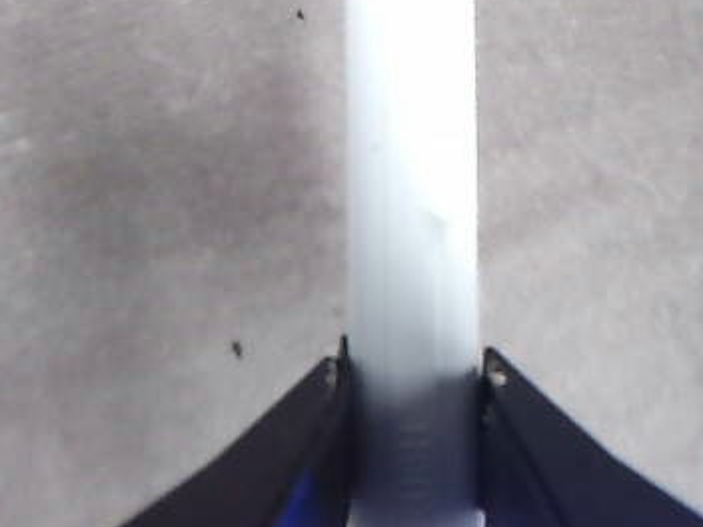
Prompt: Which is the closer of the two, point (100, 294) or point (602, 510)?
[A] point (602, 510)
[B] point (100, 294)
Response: A

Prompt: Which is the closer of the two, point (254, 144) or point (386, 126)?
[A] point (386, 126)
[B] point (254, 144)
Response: A

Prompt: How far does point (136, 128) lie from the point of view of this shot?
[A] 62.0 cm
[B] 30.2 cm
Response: B

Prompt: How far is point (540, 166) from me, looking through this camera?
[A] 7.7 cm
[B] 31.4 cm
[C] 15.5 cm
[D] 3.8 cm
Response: B

